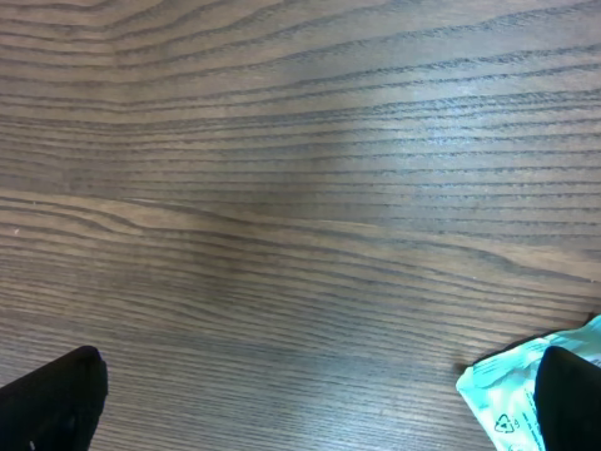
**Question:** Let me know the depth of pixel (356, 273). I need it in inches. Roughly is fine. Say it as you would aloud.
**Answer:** Eight inches

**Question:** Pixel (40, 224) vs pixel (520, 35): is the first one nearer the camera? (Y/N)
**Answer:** N

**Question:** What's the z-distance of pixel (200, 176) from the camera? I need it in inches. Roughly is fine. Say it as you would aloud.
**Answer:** Eight inches

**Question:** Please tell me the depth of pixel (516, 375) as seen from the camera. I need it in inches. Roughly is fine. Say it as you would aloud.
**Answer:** Eight inches

